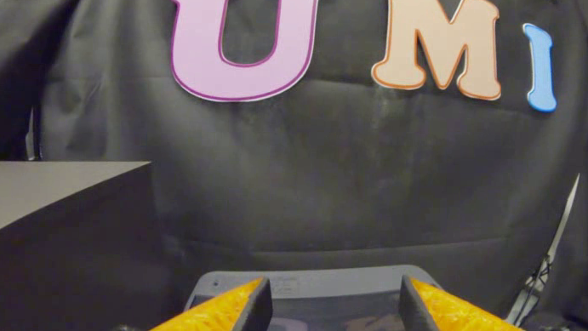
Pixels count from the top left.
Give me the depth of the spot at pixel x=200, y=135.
47.9 centimetres.
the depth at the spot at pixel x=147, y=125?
Around 47.0 centimetres.
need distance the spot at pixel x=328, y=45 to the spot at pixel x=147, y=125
I get 36.8 centimetres.
